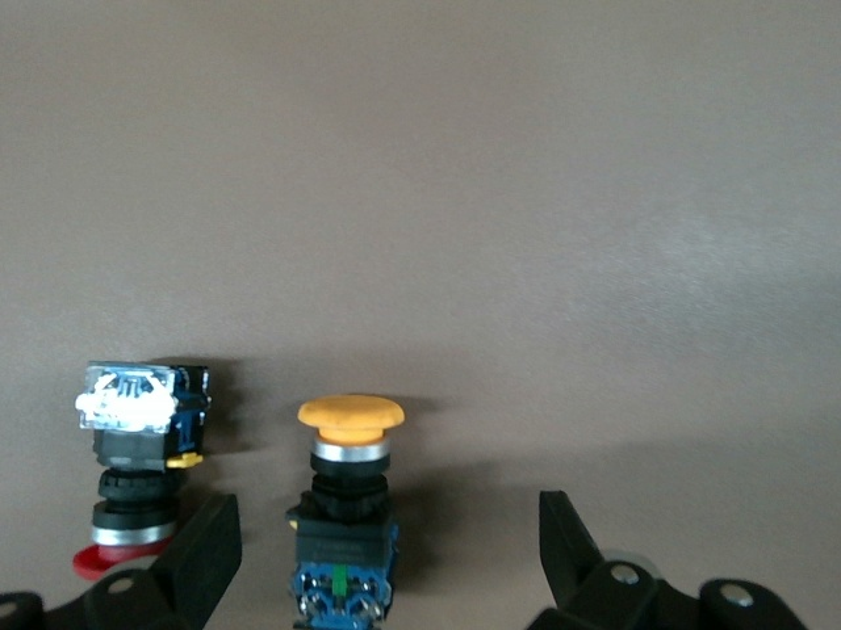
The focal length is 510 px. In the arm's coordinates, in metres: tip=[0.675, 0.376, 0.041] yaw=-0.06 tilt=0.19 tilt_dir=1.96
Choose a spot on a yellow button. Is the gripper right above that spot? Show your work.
Yellow button: pixel (348, 420)
Spot straight below the gripper: (405, 468)
Offset right in the picture: about -0.016 m
Offset up in the picture: about 0.024 m
Picture right, in the arm's axes = (cos(yaw), sin(yaw)) = (cos(-0.06), sin(-0.06)) = (0.998, -0.060)
Picture up, in the arm's axes = (-sin(yaw), cos(yaw)) = (0.060, 0.998)
Move = offset right * picture right + offset up * picture up = -0.016 * (0.998, -0.060) + 0.024 * (0.060, 0.998) = (-0.015, 0.025) m
New position = tip + move = (0.675, 0.376) + (-0.015, 0.025) = (0.660, 0.401) m
Length of the move = sqrt((-0.015)^2 + 0.025^2) = 0.029 m
Lined up (within 0.02 m)? 0.029 >= 0.02, so no
